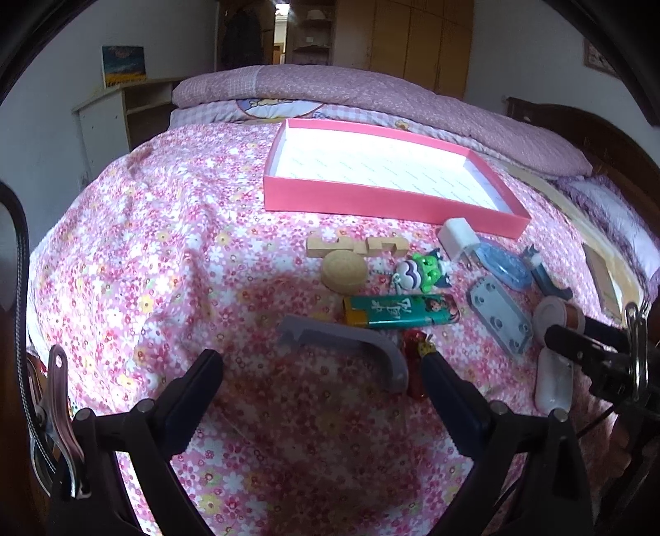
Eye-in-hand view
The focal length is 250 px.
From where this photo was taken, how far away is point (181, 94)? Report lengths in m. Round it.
Point (181, 94) sits about 0.57 m away.

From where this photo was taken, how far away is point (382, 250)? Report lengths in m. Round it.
Point (382, 250) sits about 0.19 m away.

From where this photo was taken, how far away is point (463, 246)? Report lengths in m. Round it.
Point (463, 246) sits about 0.17 m away.

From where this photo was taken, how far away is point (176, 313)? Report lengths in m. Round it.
Point (176, 313) sits about 0.13 m away.

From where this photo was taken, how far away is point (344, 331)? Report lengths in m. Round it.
Point (344, 331) sits about 0.13 m away.

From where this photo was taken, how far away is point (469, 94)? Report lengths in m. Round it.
Point (469, 94) sits about 1.93 m away.

